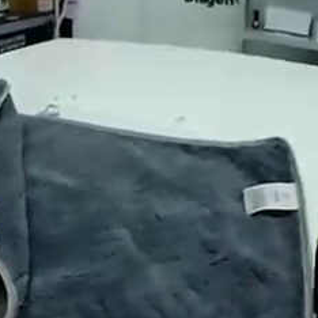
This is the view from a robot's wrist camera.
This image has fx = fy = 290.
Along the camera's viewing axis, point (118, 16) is 248.0 cm out.
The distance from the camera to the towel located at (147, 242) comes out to 22.4 cm.
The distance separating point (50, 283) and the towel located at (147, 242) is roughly 8.2 cm.
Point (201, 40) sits 247.6 cm from the camera.
